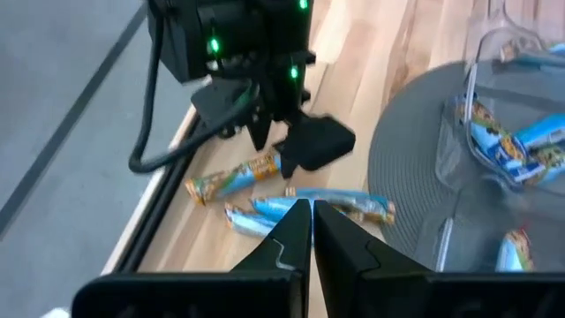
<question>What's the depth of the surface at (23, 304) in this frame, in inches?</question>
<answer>44.6 in.</answer>
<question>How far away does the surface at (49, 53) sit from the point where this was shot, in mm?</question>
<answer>1602 mm.</answer>
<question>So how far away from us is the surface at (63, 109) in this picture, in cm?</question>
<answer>146.0 cm.</answer>
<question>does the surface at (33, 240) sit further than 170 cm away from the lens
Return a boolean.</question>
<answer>False</answer>
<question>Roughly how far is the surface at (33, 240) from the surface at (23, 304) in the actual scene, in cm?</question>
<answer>24.8 cm.</answer>
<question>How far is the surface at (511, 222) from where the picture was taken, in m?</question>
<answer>0.333 m.</answer>
